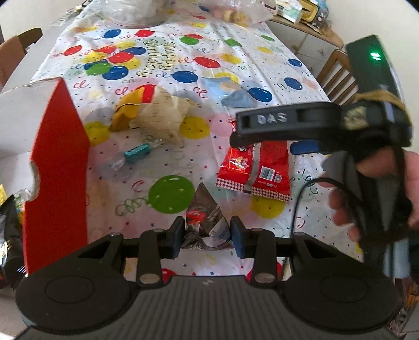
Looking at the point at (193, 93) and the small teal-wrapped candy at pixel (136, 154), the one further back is the point at (193, 93).
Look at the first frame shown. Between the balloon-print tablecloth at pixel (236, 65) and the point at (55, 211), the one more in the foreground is the point at (55, 211).
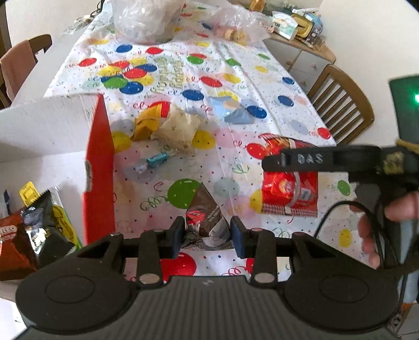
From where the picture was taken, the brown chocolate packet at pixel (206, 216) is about 0.13 meters away.
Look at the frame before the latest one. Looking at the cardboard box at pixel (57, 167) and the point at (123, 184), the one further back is the point at (123, 184).
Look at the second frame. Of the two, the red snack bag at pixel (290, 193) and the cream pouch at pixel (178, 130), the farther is the cream pouch.
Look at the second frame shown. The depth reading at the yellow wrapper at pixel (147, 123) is 0.28 meters.
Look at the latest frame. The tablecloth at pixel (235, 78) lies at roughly 0.44 meters from the camera.
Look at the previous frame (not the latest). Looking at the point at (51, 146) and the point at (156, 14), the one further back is the point at (156, 14).
